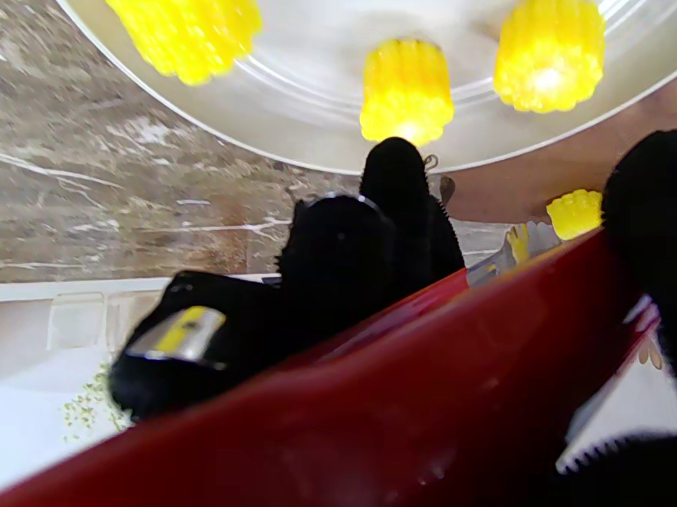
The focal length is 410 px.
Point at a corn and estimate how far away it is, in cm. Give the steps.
Pixel: (549, 63)
Edges: (499, 44), (603, 55)
Apparent size = √((603 − 499)² + (55 − 44)²) = 105 px
True size ≈ 4.3 cm
Distance = focal length × true size / apparent size = 410 × 4.3 / 105 = 16.8 cm
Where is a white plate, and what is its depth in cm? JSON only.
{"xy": [278, 107], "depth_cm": 21.1}
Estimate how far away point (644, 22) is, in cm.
18.3
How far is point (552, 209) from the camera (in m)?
0.38
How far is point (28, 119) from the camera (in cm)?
22.6
